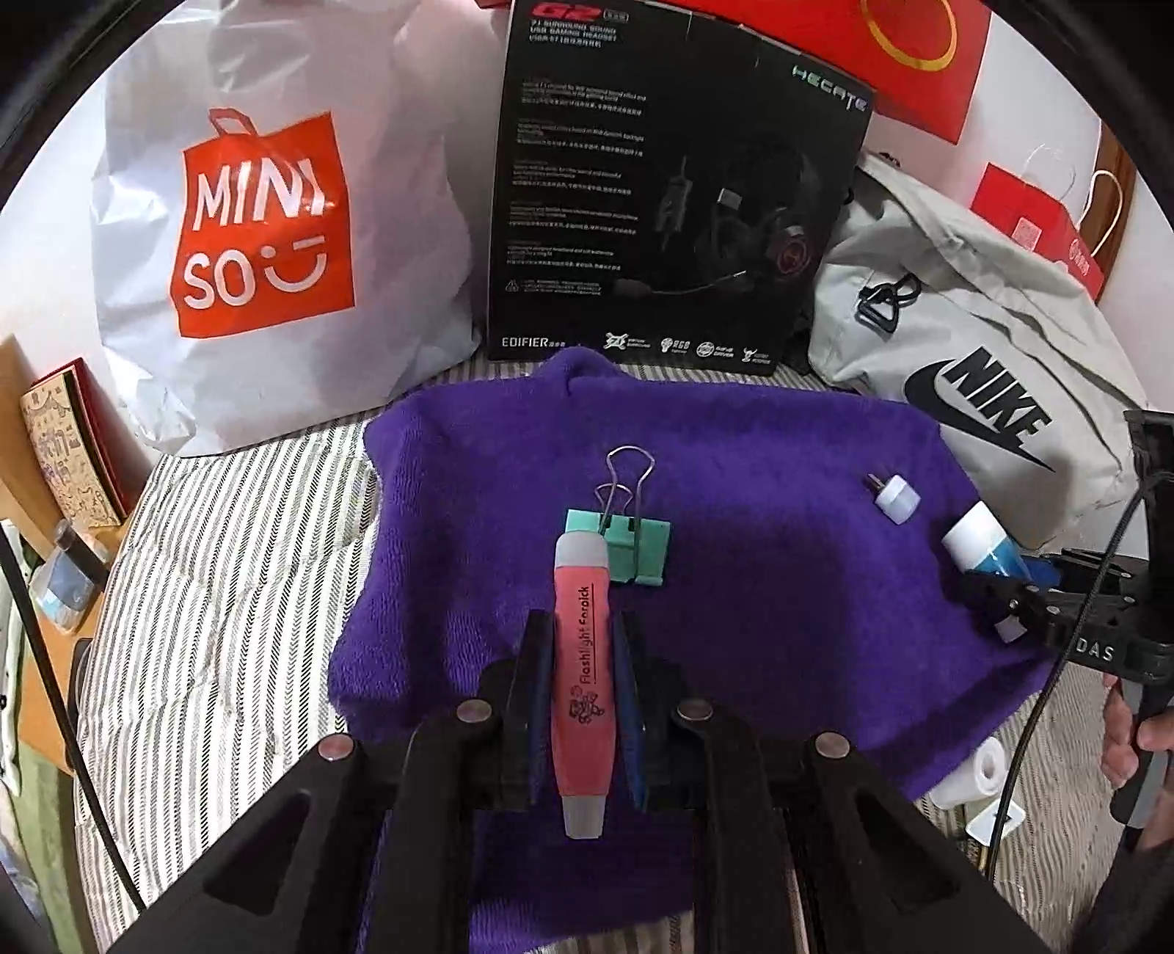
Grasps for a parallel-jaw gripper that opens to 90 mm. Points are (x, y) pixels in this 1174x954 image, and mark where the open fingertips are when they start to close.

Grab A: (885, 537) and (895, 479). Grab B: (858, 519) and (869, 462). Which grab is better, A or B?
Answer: A

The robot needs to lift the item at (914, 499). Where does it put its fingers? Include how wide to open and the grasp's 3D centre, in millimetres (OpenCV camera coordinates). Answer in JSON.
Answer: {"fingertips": [[836, 458], [935, 539]], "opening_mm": 83, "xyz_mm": [186, -6, 227]}

